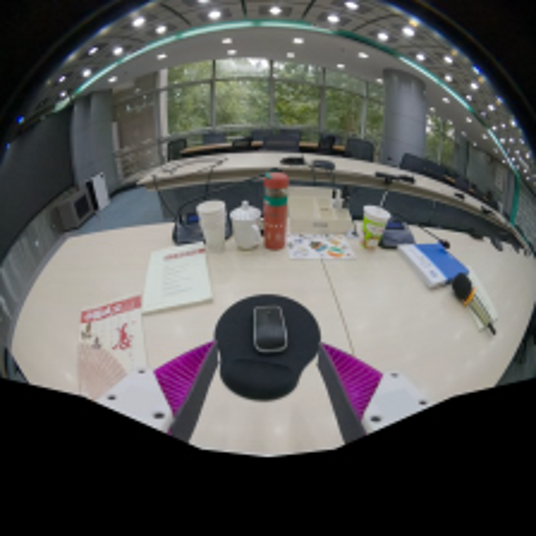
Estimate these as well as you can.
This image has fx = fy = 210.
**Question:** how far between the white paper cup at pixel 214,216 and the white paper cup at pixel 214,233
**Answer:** 5.3cm

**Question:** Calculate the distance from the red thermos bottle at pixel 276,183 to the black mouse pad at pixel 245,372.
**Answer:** 44.0cm

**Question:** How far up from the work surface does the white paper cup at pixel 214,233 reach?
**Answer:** 9.5cm

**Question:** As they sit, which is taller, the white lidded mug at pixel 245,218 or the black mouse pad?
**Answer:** the white lidded mug

